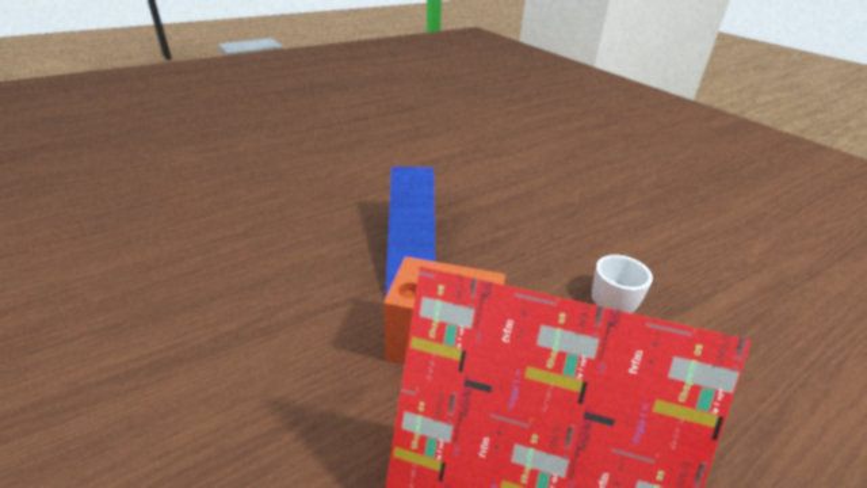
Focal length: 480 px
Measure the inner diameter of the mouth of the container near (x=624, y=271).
About 4.0 centimetres
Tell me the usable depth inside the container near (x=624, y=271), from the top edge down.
About 2.6 centimetres
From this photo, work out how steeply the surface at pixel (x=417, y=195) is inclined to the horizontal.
About 21 deg
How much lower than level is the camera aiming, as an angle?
About 36 deg
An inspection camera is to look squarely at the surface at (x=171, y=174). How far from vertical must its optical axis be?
About 0 deg
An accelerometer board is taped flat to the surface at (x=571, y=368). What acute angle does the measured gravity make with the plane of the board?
About 24 deg
